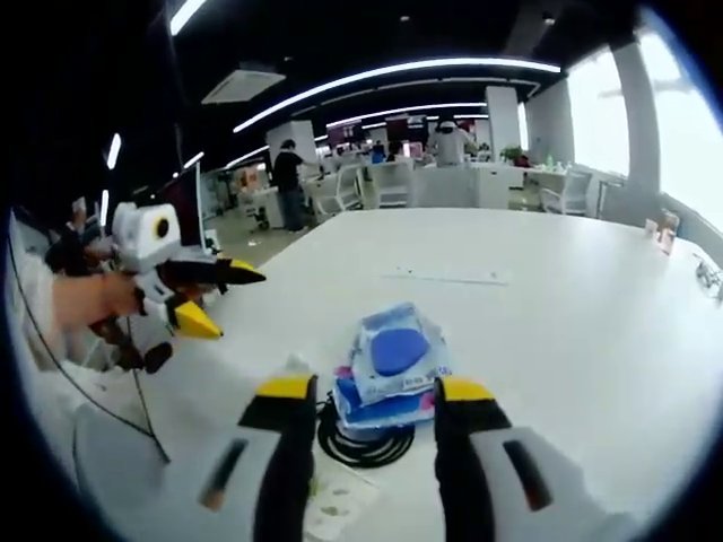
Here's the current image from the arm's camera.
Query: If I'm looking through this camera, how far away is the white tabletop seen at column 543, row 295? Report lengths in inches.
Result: ~15.3 inches
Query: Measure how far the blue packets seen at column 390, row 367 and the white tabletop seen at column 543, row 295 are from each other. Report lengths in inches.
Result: ~14.1 inches
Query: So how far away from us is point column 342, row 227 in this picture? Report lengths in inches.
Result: ~37.8 inches
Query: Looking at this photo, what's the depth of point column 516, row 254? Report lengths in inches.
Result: ~21.6 inches
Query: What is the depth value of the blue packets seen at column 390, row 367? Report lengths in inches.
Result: ~10.3 inches
